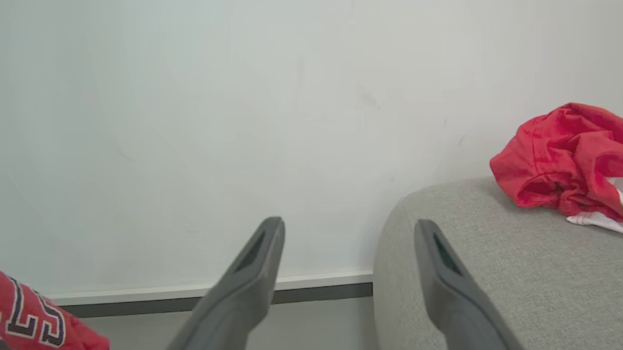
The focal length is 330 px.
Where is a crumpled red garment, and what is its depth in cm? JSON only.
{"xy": [571, 160], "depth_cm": 32.9}
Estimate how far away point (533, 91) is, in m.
0.556
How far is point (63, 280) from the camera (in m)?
0.675
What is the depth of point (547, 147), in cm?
35.0
